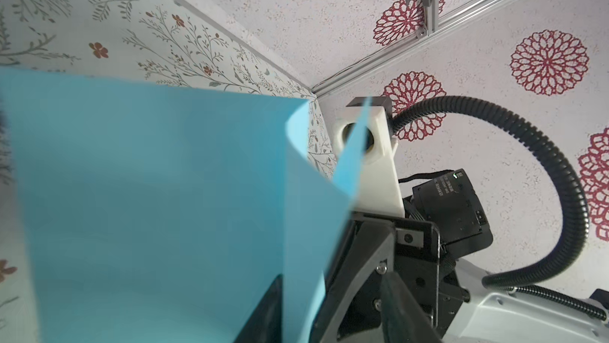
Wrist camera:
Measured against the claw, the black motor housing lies right.
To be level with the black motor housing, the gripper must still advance 4.5 inches.
